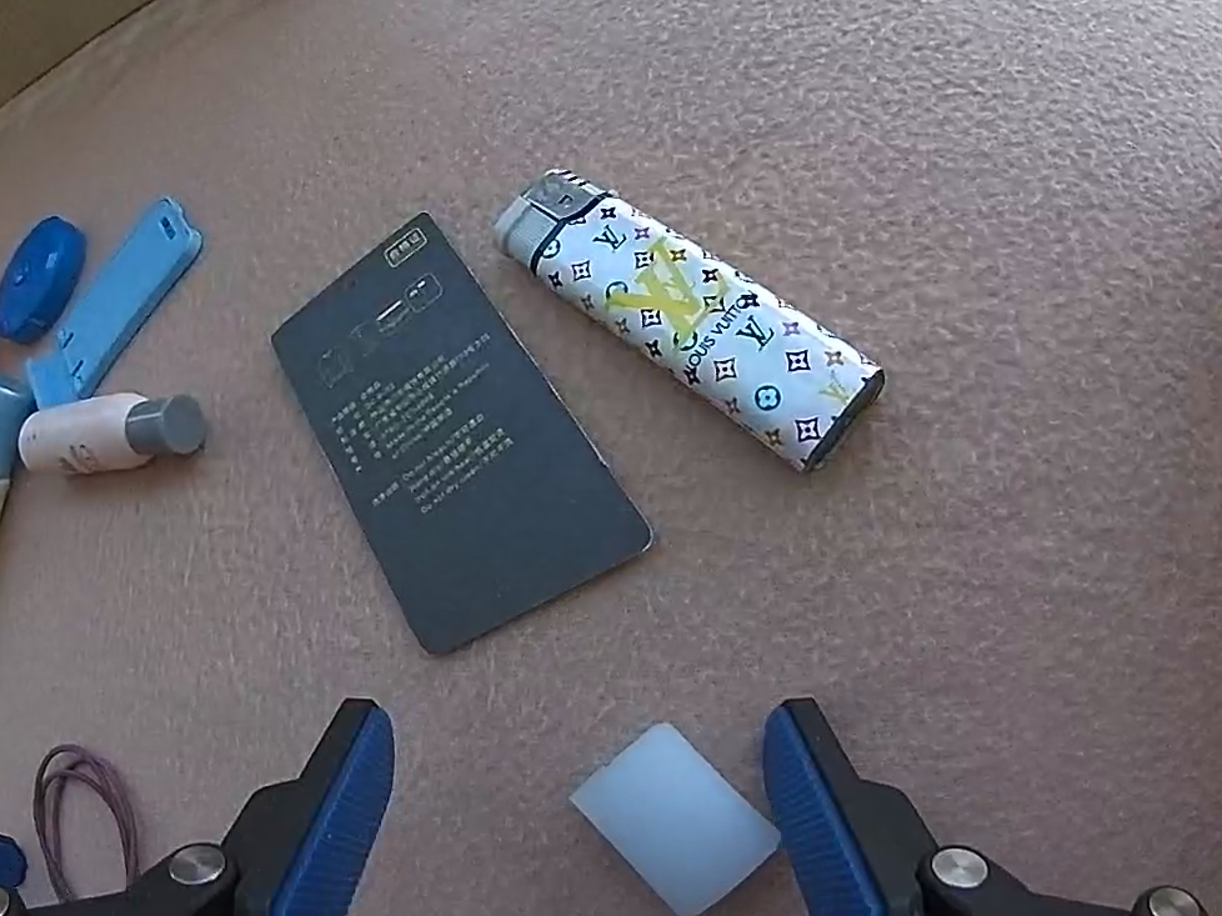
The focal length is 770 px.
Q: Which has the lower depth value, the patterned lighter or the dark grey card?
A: The patterned lighter
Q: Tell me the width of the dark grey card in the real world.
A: 0.050 m
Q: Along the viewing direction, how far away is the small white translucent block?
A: 0.115 m
